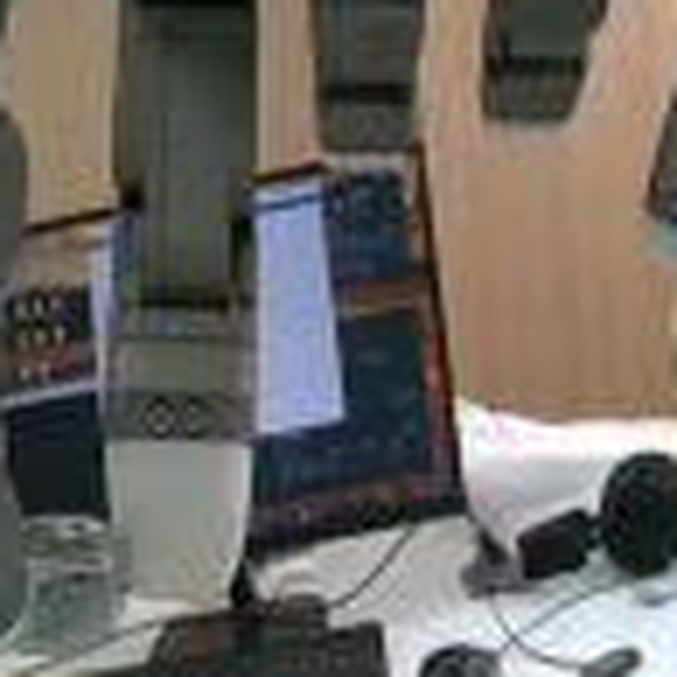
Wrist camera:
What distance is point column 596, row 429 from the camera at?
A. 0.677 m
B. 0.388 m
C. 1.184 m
C
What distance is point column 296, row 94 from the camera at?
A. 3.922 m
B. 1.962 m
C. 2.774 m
C
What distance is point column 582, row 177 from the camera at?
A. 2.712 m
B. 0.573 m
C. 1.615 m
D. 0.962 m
A
